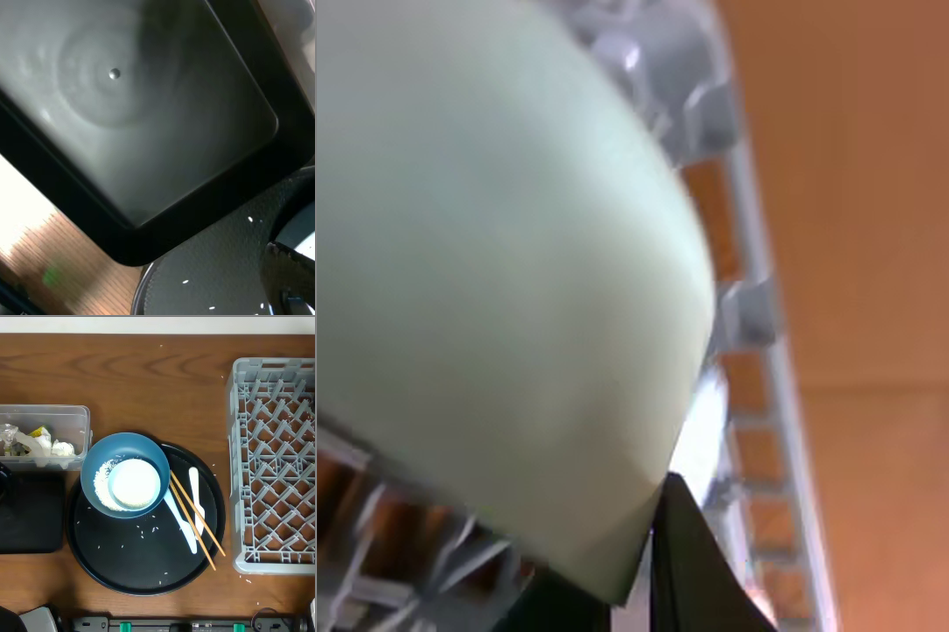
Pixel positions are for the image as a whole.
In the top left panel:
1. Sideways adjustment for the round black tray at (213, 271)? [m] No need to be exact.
0.09m right.
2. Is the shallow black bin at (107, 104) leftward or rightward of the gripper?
Left.
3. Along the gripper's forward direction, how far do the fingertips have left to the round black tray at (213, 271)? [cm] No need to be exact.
14cm.
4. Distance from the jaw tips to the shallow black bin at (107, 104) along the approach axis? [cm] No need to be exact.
16cm.
